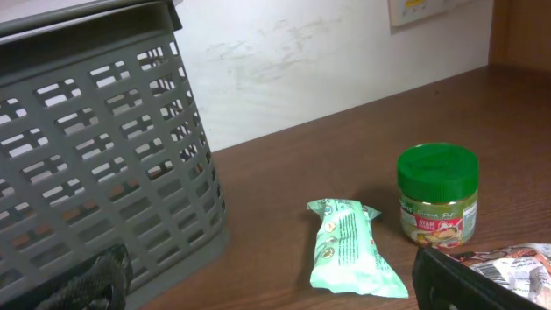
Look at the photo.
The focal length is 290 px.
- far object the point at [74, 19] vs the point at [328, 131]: the point at [328, 131]
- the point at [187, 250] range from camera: 321 mm
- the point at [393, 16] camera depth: 563 mm
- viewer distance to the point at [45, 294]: 62 mm
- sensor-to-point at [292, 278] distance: 293 mm
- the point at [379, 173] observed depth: 402 mm
